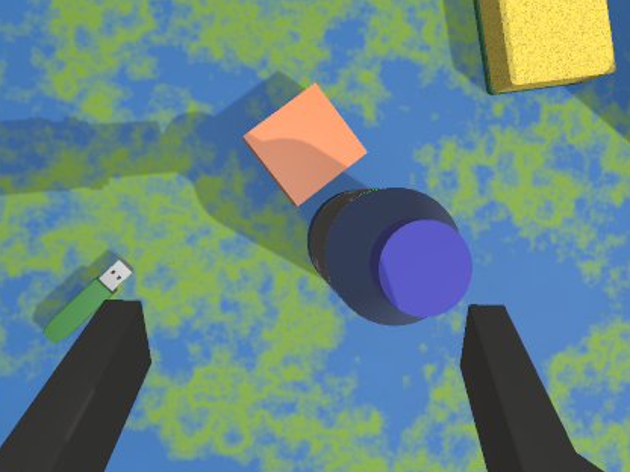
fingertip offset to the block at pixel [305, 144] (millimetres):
8 left; 3 up; 125 forward
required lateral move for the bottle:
right
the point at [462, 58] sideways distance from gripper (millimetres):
71 right
